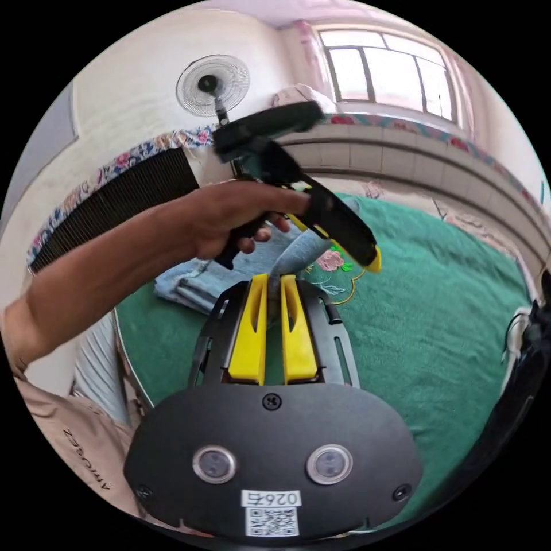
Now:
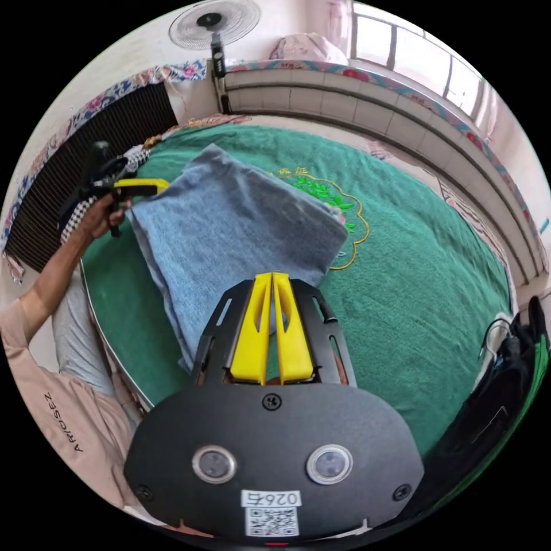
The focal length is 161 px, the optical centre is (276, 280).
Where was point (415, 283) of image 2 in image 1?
[416, 305]
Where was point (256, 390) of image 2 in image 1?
on the gripper
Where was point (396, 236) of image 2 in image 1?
[393, 266]
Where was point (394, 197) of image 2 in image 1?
[389, 231]
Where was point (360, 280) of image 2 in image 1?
[360, 311]
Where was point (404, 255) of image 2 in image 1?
[402, 282]
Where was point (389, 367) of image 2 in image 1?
[396, 388]
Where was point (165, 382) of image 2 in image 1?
hidden
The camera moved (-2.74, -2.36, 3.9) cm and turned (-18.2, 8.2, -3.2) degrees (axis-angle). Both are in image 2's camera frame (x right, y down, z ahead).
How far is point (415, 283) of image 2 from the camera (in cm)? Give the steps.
Same point in image 1: (416, 305)
Lens distortion: too large to triangulate
Depth ~ 21.4 cm
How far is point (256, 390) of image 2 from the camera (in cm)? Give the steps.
Same point in image 1: it moves with the camera, so can't triangulate
Depth ~ 4.8 cm
